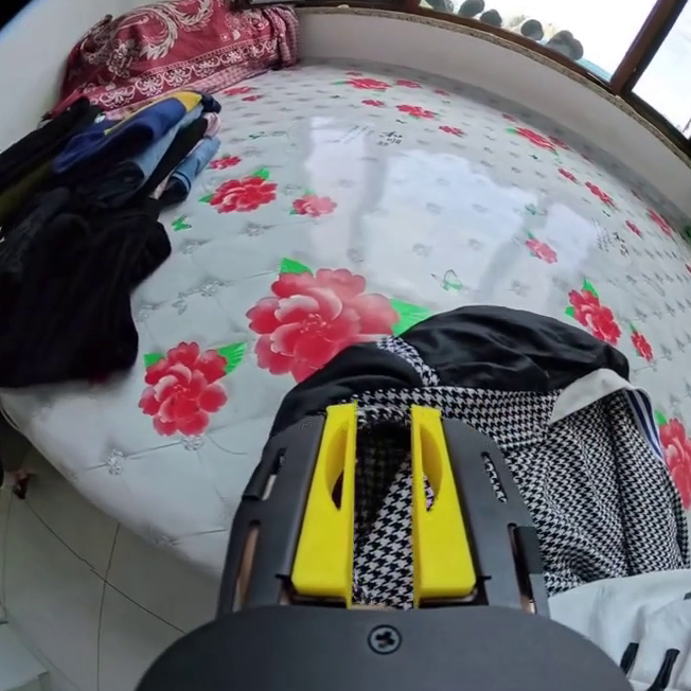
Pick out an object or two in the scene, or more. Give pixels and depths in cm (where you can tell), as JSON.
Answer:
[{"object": "jacket", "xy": [559, 441], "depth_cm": 30.0}, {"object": "mattress", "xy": [389, 178], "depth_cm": 61.7}, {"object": "red patterned blanket", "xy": [176, 45]}]

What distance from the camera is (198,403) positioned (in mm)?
335

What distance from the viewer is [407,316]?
413 mm

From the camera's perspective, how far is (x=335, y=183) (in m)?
0.589

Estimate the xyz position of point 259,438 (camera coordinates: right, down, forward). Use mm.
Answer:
(-98, 98, 314)

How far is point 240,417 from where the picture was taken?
12.88 inches

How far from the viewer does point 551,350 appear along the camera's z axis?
34.1cm

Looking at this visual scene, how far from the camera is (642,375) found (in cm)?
40.5

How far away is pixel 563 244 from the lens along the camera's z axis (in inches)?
22.68

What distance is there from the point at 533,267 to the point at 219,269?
0.559 meters

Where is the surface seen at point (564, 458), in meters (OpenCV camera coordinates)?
(0.273, 0.132, 0.287)

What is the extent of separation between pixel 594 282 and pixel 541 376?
0.424 m

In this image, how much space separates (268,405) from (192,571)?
0.204 m

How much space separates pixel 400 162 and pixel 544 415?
2.149ft

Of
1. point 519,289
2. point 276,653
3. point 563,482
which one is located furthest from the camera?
point 519,289

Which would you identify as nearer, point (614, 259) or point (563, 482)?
point (563, 482)

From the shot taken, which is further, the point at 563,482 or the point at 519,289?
the point at 519,289

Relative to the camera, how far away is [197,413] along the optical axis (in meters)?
0.328
